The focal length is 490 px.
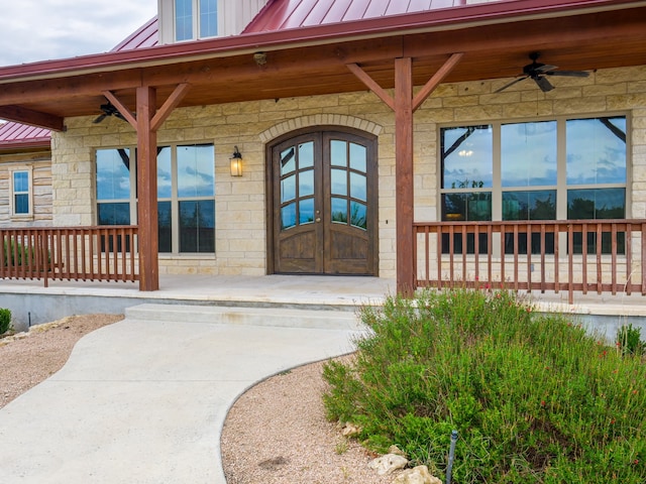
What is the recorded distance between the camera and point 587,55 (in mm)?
5848

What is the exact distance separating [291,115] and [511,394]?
251 inches

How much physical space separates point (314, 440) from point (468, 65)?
5.11m

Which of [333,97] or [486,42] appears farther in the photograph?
[333,97]

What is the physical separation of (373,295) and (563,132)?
356cm

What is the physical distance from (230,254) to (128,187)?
2.44 m

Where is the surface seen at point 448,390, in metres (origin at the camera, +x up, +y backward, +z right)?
(-0.75, -2.47, 0.63)

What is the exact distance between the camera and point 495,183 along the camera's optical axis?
701cm

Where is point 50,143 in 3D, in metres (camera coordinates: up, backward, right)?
(1.98, -9.92, -5.48)

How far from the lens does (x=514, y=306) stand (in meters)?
3.44

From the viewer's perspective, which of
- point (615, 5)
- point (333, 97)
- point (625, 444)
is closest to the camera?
point (625, 444)

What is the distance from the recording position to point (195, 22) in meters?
8.19

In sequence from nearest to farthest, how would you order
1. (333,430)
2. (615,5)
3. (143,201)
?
(333,430) < (615,5) < (143,201)

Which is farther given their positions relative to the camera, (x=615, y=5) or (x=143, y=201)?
(x=143, y=201)

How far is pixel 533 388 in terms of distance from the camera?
2326 millimetres

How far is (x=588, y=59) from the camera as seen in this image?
19.8 feet

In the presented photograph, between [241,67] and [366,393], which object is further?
[241,67]

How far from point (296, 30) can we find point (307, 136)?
2.76 m

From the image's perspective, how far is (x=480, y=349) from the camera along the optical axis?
265 centimetres

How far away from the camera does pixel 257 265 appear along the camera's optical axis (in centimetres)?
815

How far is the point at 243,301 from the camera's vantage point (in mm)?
5730

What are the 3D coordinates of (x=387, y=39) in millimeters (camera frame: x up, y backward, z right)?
(2174, -5293, 688)

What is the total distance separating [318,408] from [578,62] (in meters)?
5.50
